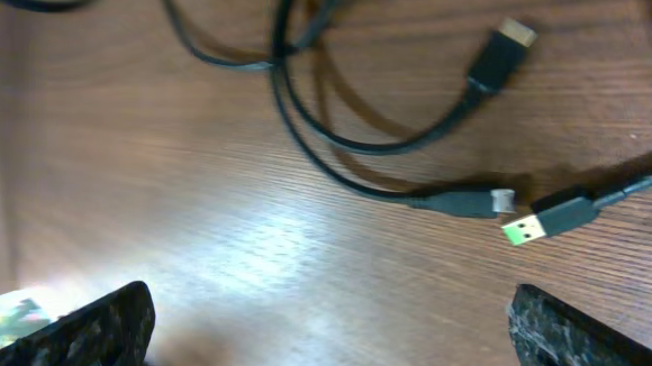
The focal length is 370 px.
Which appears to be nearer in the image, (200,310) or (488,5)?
(488,5)

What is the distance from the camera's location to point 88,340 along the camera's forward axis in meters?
0.073

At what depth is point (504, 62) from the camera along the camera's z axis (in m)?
0.141

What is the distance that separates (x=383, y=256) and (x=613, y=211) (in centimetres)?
10.3

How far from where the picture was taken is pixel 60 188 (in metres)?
0.513

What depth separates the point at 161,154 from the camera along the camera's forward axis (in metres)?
0.328

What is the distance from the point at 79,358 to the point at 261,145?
18.4 cm

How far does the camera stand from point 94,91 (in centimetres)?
40.0

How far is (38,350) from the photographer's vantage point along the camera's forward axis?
0.063 m

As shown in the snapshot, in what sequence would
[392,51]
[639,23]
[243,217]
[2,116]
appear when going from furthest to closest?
[2,116] > [243,217] > [392,51] > [639,23]

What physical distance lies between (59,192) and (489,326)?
576 millimetres

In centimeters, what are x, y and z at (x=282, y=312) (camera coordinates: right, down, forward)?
(-3.0, 8.9, 25.3)

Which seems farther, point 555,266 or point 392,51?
point 392,51

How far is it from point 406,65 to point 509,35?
0.046m

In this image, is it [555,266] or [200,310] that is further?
[200,310]

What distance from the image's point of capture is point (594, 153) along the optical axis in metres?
0.132

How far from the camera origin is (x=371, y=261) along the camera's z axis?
0.201 metres

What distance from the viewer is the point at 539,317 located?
0.082 meters

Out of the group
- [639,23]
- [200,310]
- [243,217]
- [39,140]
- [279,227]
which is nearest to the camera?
[639,23]

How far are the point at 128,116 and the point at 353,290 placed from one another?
284mm

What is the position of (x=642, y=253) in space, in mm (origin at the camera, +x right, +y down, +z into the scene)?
(113, 25, 128)

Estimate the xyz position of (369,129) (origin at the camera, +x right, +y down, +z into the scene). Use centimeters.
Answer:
(2.3, -2.8, 19.1)

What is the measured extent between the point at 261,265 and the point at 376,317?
94mm
